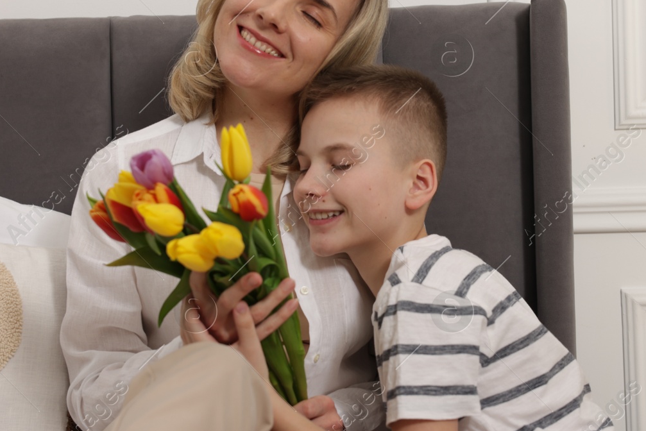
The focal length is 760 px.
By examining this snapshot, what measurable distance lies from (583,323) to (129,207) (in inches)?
49.4

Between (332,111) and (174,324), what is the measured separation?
1.49 ft

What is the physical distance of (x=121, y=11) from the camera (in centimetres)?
176

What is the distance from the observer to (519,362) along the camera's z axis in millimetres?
1126

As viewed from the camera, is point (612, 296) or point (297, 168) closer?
point (297, 168)

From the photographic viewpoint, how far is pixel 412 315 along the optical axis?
1.04 m

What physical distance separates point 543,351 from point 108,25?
1093mm

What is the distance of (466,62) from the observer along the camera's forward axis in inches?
62.0

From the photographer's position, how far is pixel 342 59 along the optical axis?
1368 millimetres

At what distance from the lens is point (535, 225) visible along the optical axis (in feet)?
5.08

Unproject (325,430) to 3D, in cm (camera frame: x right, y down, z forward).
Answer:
(0, 31, 110)

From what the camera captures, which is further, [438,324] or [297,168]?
[297,168]

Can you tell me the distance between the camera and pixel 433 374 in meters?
1.03

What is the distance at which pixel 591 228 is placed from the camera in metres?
1.76

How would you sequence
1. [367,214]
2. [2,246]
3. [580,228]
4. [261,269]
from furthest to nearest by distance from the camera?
[580,228] → [2,246] → [367,214] → [261,269]

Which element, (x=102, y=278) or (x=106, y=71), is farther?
(x=106, y=71)

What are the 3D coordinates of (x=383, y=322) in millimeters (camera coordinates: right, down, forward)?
(85, 150, 1077)

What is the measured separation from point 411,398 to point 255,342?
22 cm

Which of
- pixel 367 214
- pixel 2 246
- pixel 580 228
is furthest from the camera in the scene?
pixel 580 228

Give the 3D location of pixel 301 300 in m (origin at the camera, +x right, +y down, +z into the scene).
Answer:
(-0.04, 0.14, 1.26)

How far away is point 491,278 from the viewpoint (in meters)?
1.14

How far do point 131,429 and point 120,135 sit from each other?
0.91 metres

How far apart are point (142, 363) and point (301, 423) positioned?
0.33 metres
